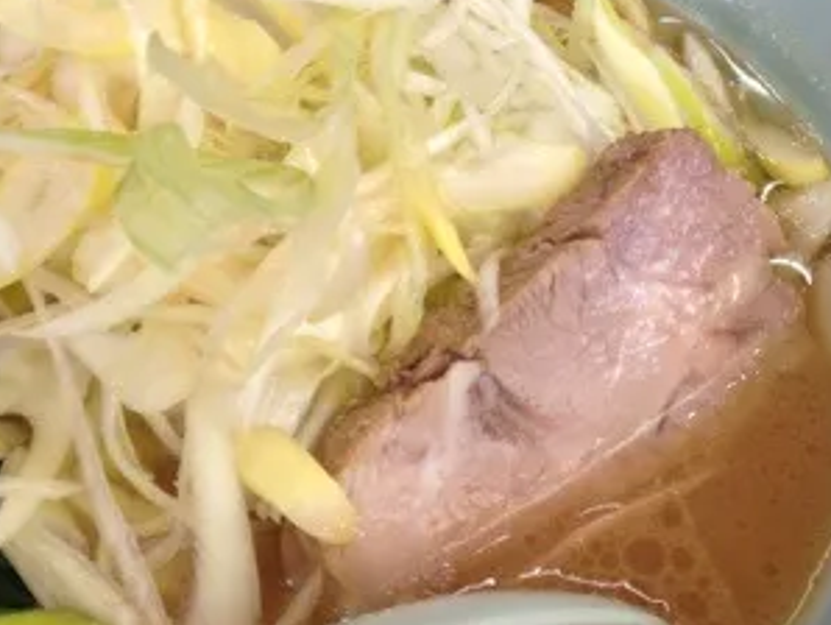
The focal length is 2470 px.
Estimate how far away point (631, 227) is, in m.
0.37
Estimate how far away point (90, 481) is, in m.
0.35
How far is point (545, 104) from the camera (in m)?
0.40
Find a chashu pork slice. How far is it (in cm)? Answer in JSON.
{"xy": [561, 361], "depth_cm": 36.7}
